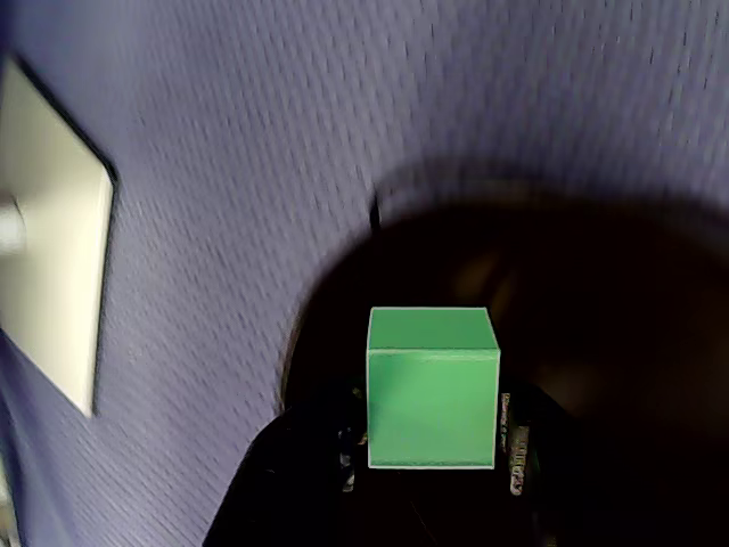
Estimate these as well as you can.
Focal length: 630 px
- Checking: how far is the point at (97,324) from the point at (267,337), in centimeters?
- 12.1 cm
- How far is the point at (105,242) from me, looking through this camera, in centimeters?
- 28.8 cm
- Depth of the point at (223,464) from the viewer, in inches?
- 11.0 in
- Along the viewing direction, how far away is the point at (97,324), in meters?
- 0.303 m
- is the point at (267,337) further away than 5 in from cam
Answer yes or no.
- Yes
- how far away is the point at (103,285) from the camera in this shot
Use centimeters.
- 29.8 cm
